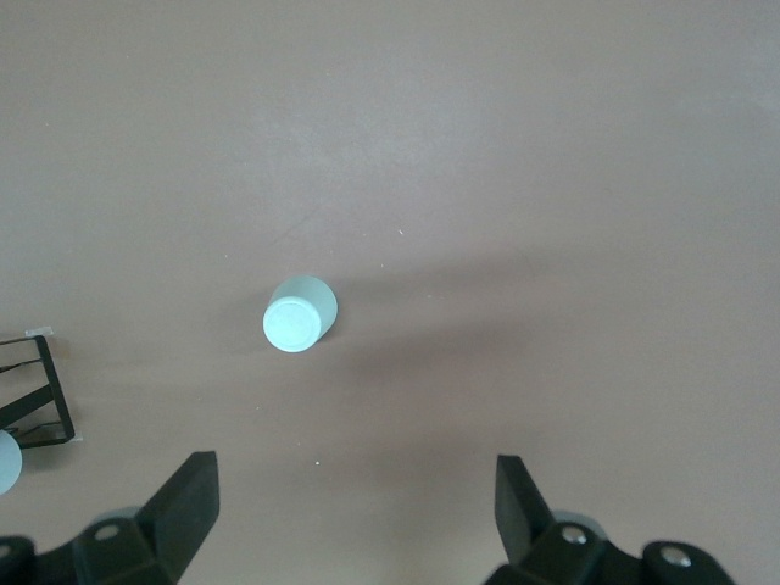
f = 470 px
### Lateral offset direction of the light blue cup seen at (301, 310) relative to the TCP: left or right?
Left.

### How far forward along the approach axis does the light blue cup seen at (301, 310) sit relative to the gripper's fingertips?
29.5 cm.

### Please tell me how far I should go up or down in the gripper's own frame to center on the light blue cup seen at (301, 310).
1.1 cm up.

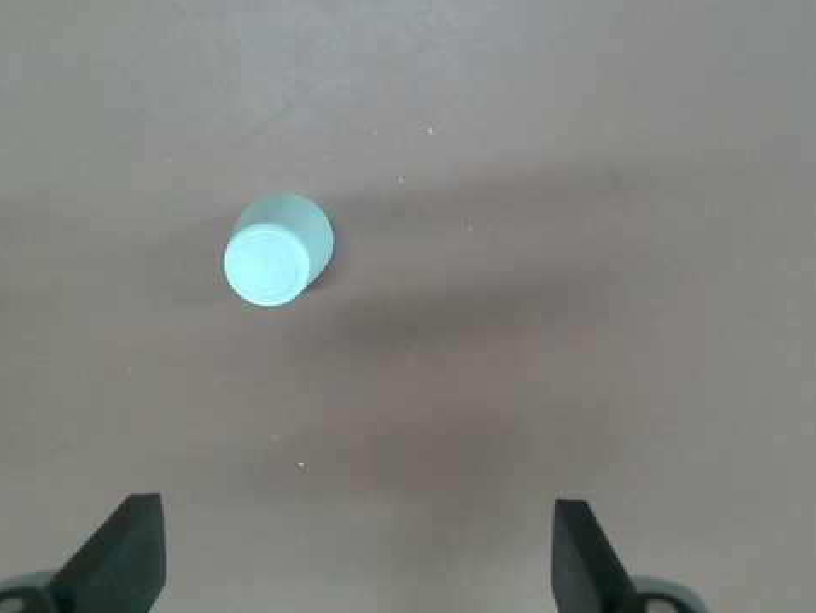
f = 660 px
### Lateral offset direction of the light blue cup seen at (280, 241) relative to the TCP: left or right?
Left.

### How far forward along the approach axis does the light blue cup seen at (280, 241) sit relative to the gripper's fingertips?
27.2 cm.

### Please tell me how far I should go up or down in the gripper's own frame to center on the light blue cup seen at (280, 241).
5.0 cm up.

